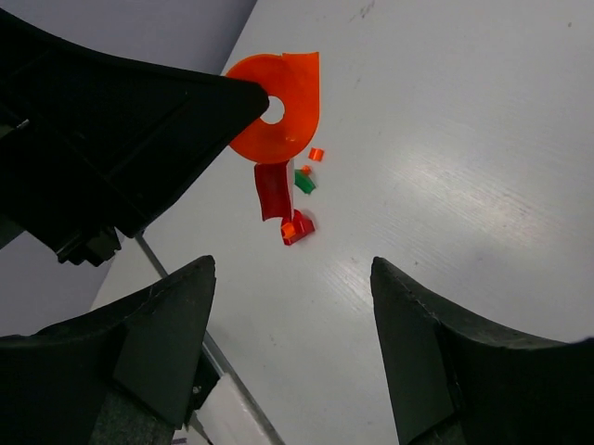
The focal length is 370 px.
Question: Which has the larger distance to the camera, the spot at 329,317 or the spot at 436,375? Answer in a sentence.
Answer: Between the spot at 329,317 and the spot at 436,375, the one lying at greater depth is the spot at 329,317.

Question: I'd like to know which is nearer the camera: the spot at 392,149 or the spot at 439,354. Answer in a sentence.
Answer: Checking the spot at 392,149 against the spot at 439,354, the one with less depth is the spot at 439,354.

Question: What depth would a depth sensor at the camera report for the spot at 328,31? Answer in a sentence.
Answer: Relative to the camera, the spot at 328,31 sits at a depth of 525 millimetres.

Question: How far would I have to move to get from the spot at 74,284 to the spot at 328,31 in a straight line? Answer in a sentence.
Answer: In the real scene, the spot at 74,284 and the spot at 328,31 are separated by 688 millimetres, point to point.

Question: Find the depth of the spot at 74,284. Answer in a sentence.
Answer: The z-distance from the camera to the spot at 74,284 is 746 millimetres.

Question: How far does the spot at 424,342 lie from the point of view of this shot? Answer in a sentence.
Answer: The camera sees the spot at 424,342 at a depth of 80 millimetres.

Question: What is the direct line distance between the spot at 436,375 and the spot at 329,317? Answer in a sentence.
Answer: The spot at 436,375 and the spot at 329,317 sit about 379 millimetres from each other.

